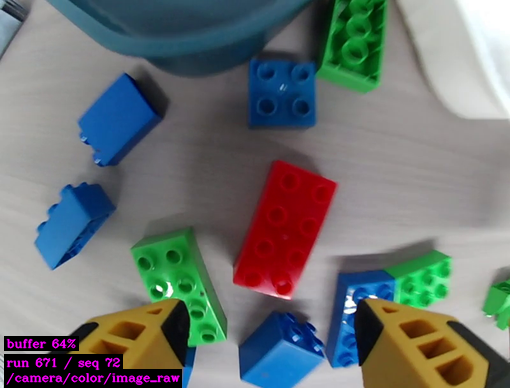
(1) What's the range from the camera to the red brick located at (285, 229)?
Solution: Estimated at 12.1 centimeters.
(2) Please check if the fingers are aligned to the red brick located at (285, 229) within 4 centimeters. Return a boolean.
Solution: True
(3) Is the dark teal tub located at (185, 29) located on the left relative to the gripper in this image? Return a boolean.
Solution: True
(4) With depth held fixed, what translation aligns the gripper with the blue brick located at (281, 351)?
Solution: Translate 0.7 centimeters right and 4.0 centimeters down.
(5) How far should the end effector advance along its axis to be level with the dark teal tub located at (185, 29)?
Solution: 9.4 centimeters from the fingertips.
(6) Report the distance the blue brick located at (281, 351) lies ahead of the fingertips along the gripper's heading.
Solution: 0.7 centimeters or so.
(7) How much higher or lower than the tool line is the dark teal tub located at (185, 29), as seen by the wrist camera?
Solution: A correction of 10.6 centimeters up.
